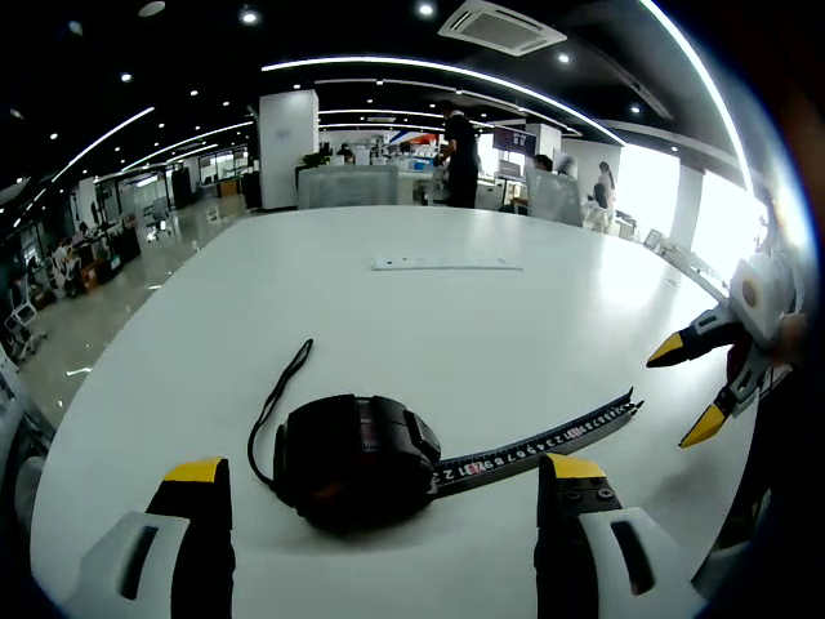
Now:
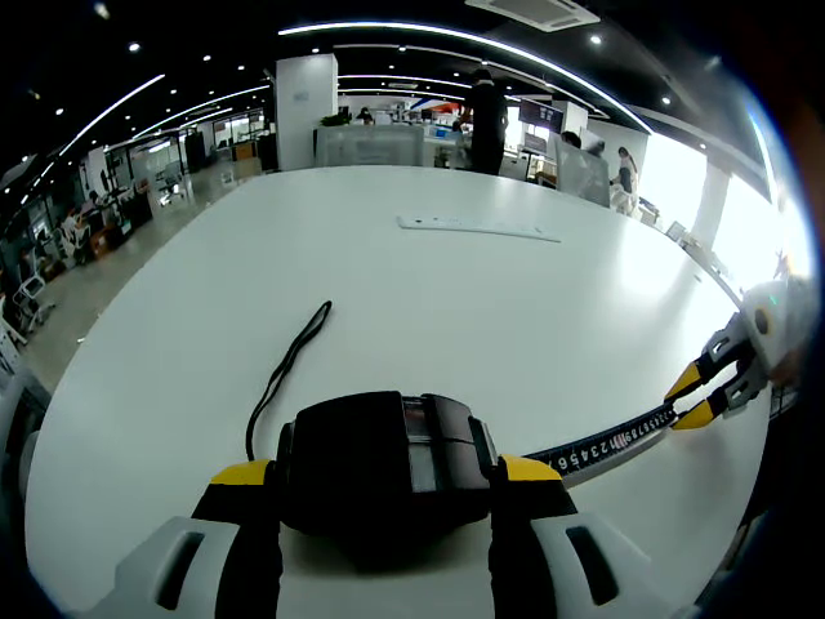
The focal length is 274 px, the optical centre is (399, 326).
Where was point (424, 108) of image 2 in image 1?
[403, 141]
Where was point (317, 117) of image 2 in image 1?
[299, 155]
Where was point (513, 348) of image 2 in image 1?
[472, 370]
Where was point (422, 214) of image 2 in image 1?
[394, 254]
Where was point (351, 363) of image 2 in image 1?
[331, 388]
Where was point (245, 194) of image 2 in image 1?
[230, 238]
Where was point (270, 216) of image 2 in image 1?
[257, 260]
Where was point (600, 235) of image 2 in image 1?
[568, 256]
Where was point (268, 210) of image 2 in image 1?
[255, 254]
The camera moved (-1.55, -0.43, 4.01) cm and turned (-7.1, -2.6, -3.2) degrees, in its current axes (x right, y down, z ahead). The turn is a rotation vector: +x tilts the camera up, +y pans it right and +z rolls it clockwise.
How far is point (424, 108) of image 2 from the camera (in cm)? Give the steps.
Match in image 1: (403, 141)
Lens distortion: too large to triangulate
Depth ≈ 463.8 cm
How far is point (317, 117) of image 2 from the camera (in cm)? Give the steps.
Match in image 1: (299, 155)
Lens distortion: too large to triangulate
Depth ≈ 383.5 cm
